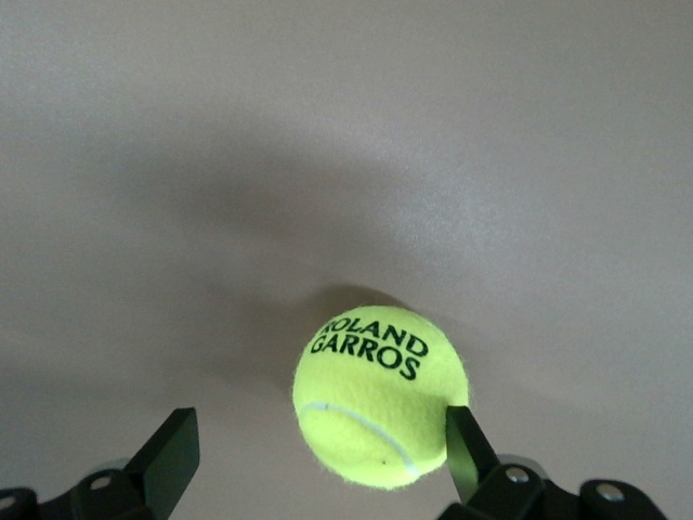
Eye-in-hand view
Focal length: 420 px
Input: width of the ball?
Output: 0.056 m
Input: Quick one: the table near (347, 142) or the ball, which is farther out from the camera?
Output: The table
